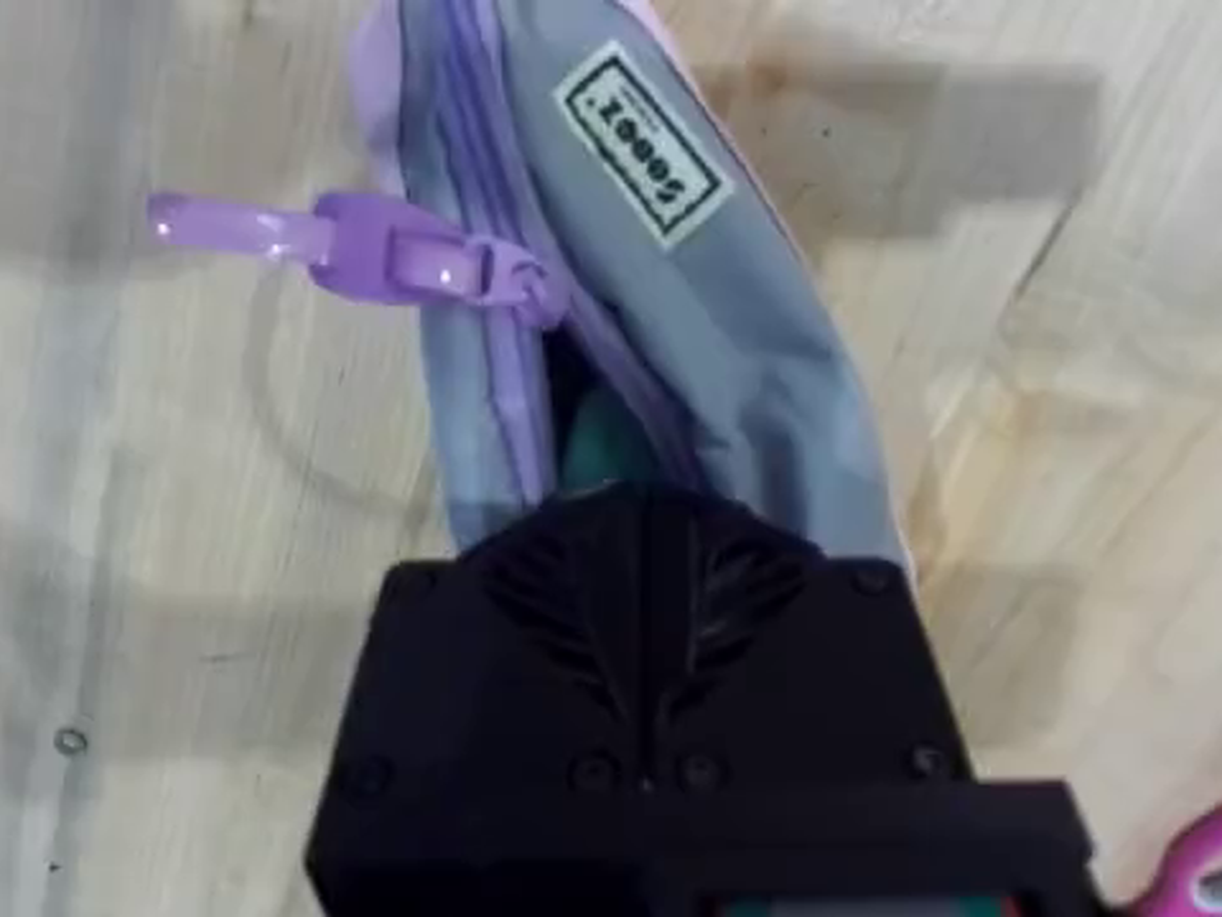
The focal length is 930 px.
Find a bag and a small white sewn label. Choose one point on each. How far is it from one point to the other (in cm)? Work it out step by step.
Bag: at (576, 233), depth ~ 20.4 cm
Small white sewn label: at (670, 182), depth ~ 20.5 cm
Offset across the image ~ 2.4 cm
Depth offset = 20.5 - 20.4 = 0.1 cm
Distance = sqrt(offset across the image**2 + depth offset**2) = sqrt(2.4**2 + 0.1**2) = 2.4 cm
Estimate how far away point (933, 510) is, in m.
0.28
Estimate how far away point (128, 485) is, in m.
0.29
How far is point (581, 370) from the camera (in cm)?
21.0
